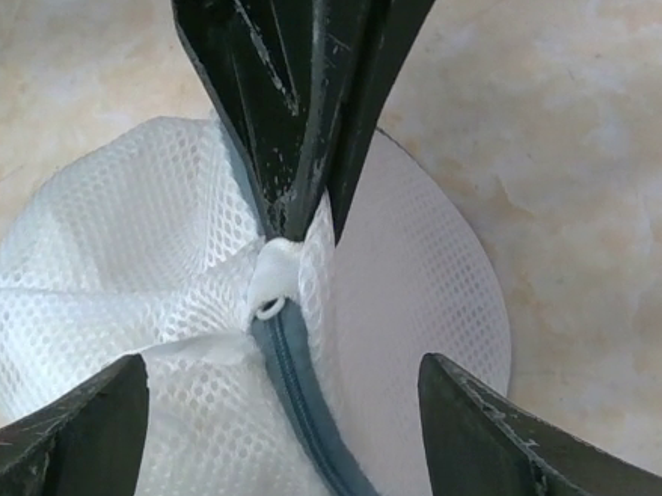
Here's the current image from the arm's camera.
**What distance separates the zipper seen at (306, 421) from the camera?**
about 0.15 m

